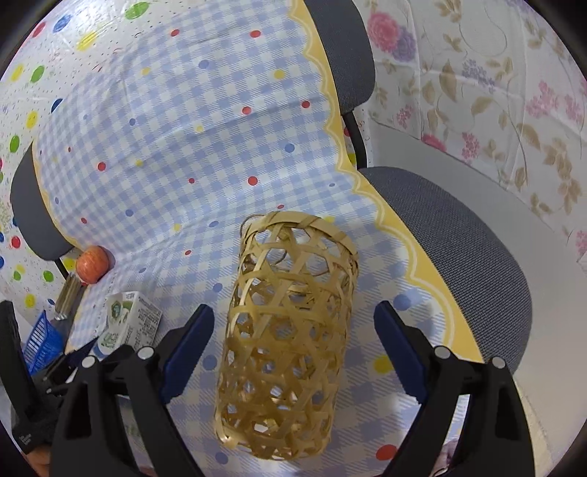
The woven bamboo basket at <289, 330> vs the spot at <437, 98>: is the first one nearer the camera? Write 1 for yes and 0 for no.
1
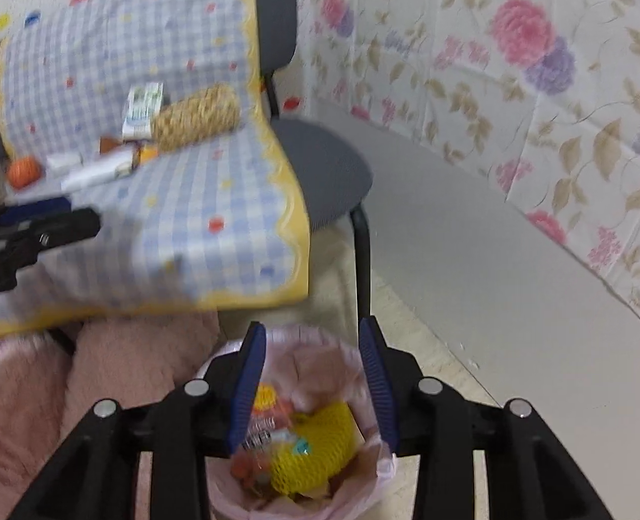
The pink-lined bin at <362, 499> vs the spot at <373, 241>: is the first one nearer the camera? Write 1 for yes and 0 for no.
1
